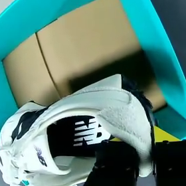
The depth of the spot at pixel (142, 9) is 15.5 cm.
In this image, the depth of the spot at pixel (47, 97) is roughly 32.7 cm.
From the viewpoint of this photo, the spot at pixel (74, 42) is 28.8 cm away.
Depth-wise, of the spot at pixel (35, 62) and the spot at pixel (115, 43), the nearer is the spot at pixel (115, 43).
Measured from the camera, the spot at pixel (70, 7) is 25.7 cm away.
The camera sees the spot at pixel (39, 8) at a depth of 21.1 cm.
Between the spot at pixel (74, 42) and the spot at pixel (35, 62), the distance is 10.8 cm.
